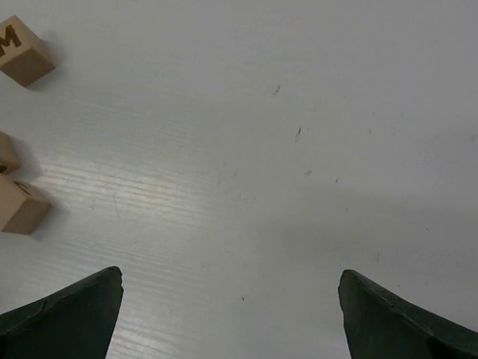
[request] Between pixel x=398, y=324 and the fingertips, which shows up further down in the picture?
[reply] Pixel x=398, y=324 is further down in the picture.
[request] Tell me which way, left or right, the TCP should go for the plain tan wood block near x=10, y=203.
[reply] Left.
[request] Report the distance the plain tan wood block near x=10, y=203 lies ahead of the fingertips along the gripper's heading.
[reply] Estimated 9.3 centimeters.
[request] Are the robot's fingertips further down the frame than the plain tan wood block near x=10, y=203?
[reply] Yes.
